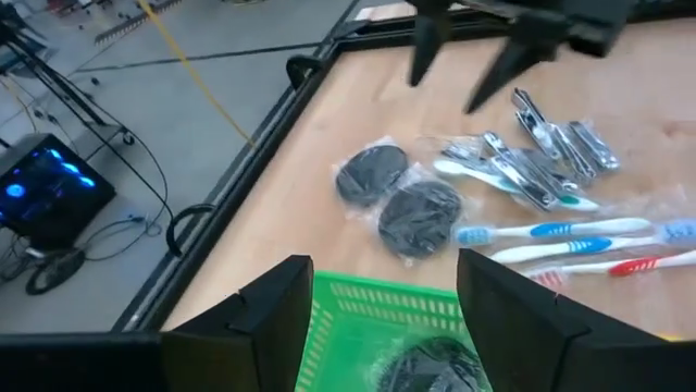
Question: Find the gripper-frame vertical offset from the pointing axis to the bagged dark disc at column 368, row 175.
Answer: 0.062 m down

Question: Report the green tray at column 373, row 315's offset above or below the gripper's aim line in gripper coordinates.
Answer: 0.143 m down

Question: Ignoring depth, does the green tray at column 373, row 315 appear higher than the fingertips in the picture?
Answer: no

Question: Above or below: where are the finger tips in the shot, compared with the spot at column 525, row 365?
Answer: above

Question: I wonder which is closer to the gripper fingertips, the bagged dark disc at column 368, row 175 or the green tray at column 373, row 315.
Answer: green tray

